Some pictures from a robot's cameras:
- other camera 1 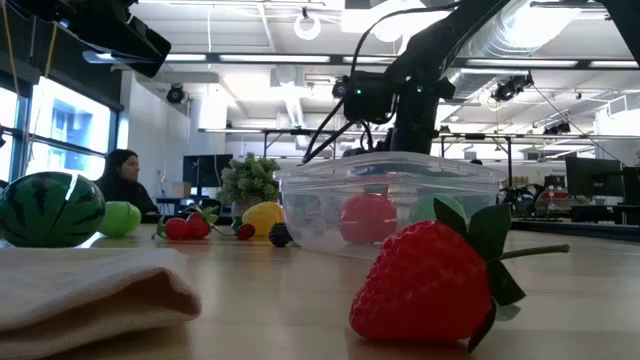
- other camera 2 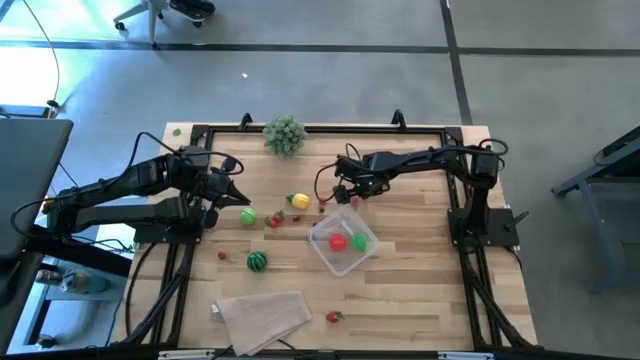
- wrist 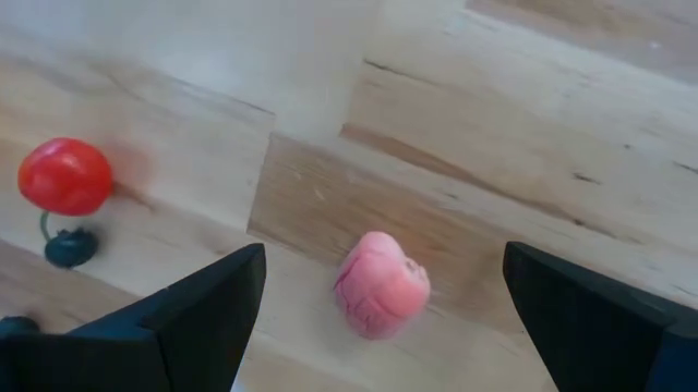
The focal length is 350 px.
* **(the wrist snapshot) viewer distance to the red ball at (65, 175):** 0.111 m
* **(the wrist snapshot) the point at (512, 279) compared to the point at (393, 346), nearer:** the point at (512, 279)
